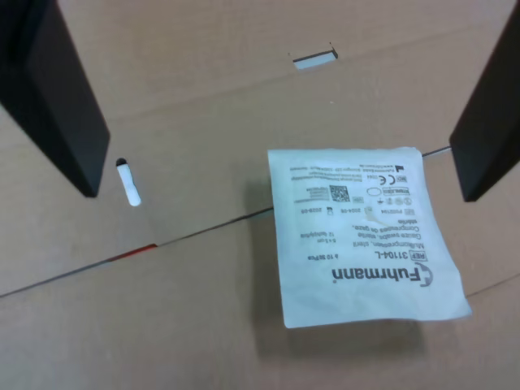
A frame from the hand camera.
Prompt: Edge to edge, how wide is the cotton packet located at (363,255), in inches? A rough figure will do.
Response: approx. 3 in

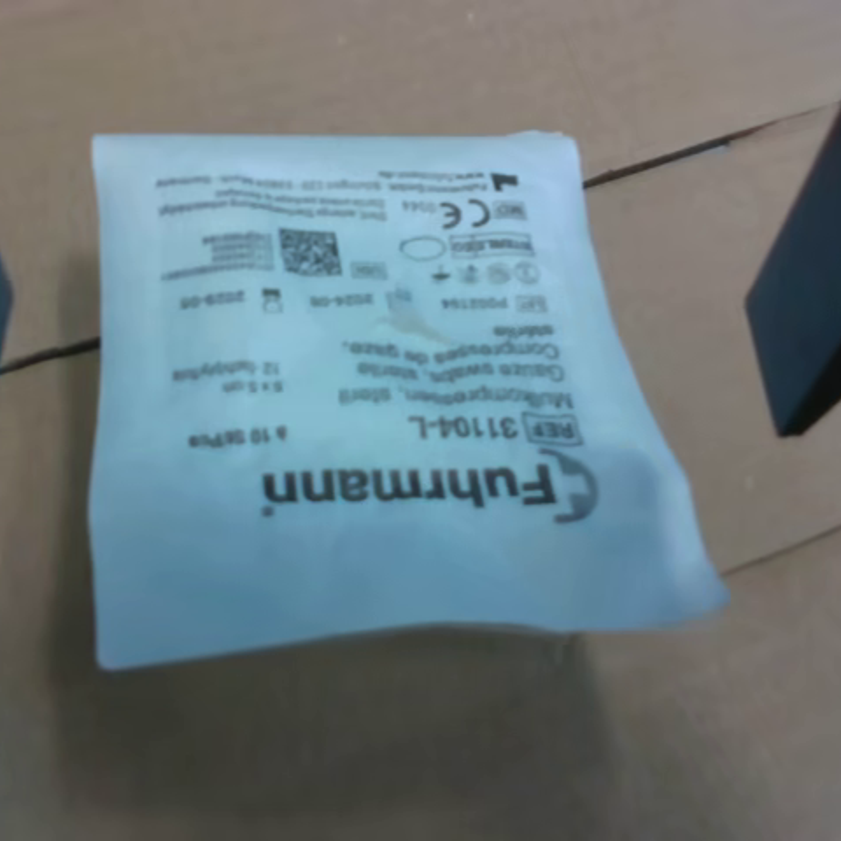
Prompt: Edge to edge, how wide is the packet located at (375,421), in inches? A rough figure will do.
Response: approx. 3 in

